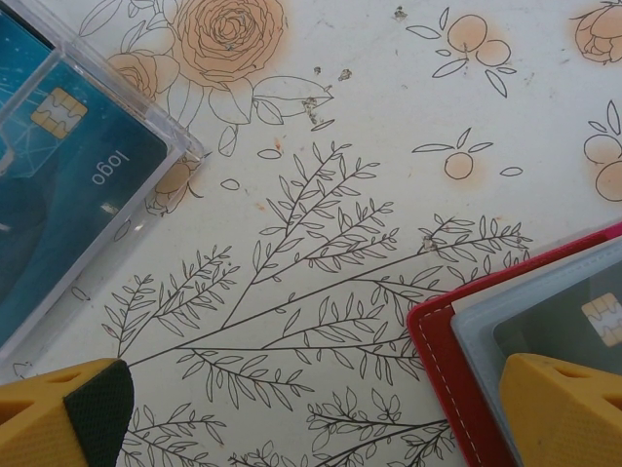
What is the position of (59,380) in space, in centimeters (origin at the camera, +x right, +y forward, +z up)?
(-5.3, 7.9, -3.1)

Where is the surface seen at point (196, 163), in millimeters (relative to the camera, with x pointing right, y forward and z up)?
(-37, 124, 23)

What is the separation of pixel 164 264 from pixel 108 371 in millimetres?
43

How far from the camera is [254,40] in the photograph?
0.13 metres

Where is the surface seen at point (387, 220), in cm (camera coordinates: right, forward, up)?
(2.3, 11.4, 0.4)

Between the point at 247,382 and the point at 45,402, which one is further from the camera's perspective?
the point at 247,382

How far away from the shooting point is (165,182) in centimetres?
12.4

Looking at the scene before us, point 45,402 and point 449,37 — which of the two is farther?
point 449,37

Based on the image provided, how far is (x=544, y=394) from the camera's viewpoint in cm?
7.8

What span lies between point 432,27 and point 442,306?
0.09m

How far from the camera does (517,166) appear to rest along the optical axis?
0.11m

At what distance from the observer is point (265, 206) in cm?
11.9

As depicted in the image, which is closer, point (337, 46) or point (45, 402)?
point (45, 402)

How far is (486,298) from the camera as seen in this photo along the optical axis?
0.10 meters

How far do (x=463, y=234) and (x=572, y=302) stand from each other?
3.1cm

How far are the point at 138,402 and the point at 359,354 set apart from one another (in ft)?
0.23

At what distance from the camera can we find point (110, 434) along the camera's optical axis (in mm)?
86

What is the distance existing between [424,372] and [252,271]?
0.189 ft

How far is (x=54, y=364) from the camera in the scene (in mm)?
122

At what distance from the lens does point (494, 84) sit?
0.376 feet
